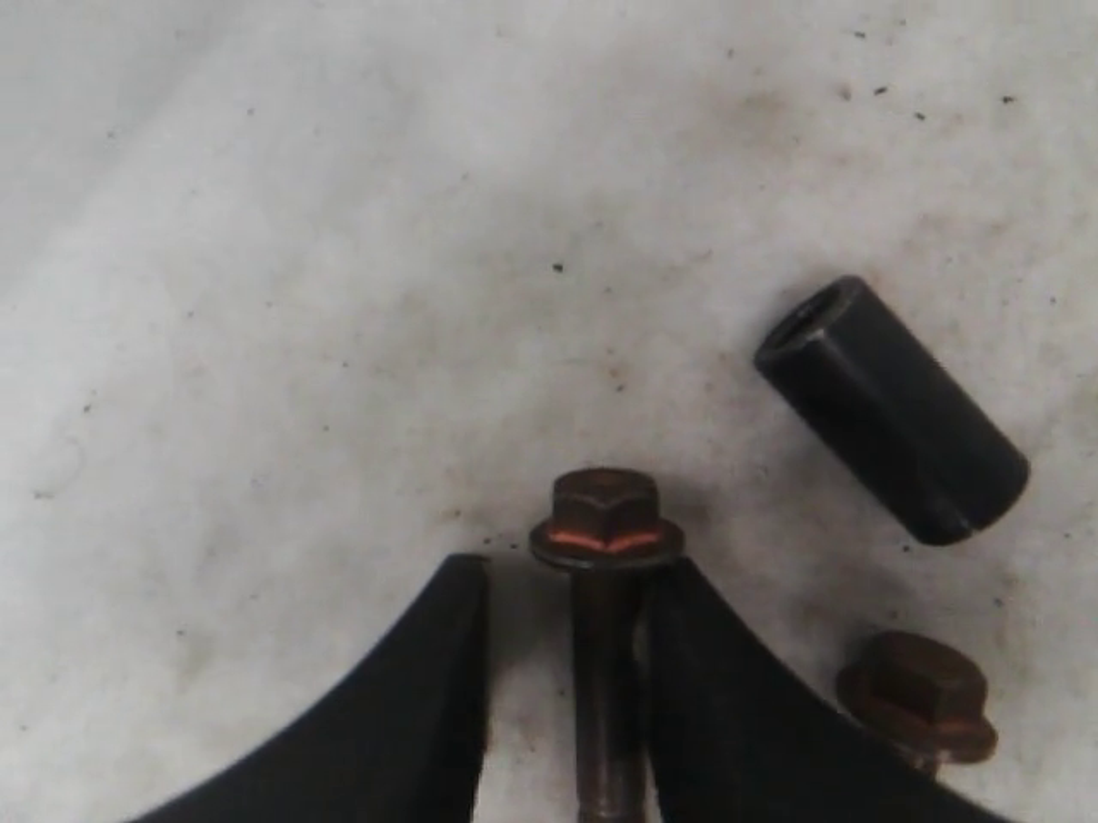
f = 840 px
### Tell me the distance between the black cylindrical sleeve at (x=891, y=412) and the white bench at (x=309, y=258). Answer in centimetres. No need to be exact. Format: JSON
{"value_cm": 8}

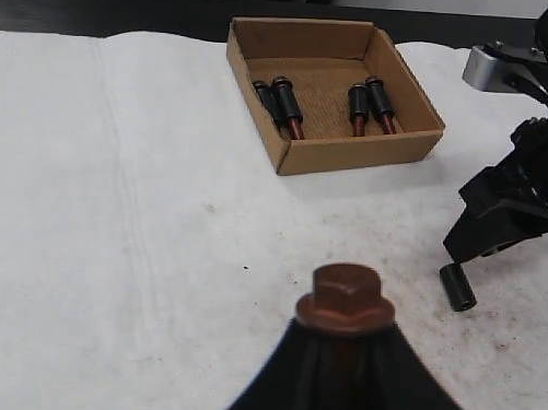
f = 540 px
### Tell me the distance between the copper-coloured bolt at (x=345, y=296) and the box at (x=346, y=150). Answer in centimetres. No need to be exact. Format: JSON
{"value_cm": 35}

